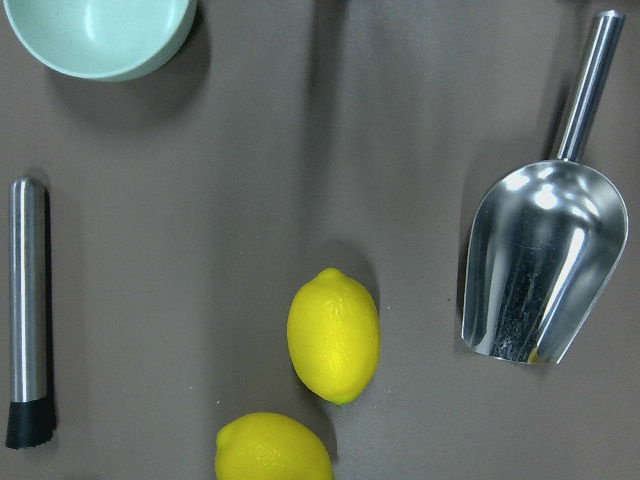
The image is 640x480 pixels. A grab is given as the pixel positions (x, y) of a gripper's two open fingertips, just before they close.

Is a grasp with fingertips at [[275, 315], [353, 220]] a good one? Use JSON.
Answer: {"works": false, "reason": "slips"}

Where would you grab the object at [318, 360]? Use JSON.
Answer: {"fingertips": [[275, 316], [397, 348]]}

